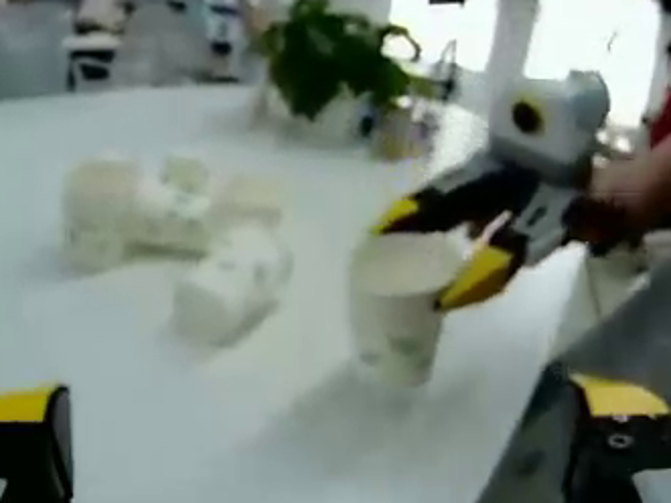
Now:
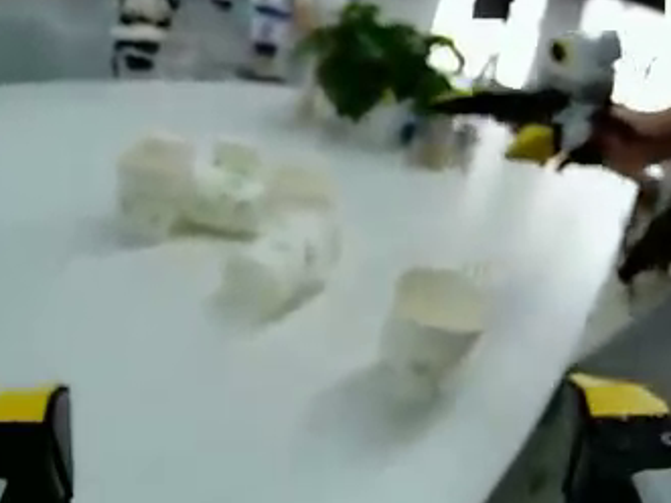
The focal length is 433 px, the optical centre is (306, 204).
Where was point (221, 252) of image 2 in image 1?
[170, 276]
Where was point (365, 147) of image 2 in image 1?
[323, 143]
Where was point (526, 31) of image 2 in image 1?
[483, 13]
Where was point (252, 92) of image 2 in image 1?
[207, 95]
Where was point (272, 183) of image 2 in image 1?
[222, 196]
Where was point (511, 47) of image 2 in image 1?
[470, 31]
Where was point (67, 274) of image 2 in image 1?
[19, 309]
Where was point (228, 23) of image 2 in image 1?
[183, 24]
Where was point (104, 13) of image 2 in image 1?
[57, 26]
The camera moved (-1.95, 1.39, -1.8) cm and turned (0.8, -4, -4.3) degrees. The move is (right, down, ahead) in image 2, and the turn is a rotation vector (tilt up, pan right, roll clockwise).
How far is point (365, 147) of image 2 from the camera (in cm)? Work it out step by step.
In image 1: (323, 143)
Lens distortion: small
Without the rotation = (323, 143) rotated by (-0.8, 4, 4.3) degrees = (358, 151)
Disparity in x = 358 - 365 = -7 px, too small to triangulate
Depth ≈ 92.4 cm
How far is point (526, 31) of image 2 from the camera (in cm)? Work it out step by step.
In image 1: (483, 13)
Lens distortion: too large to triangulate
Depth ≈ 463.1 cm
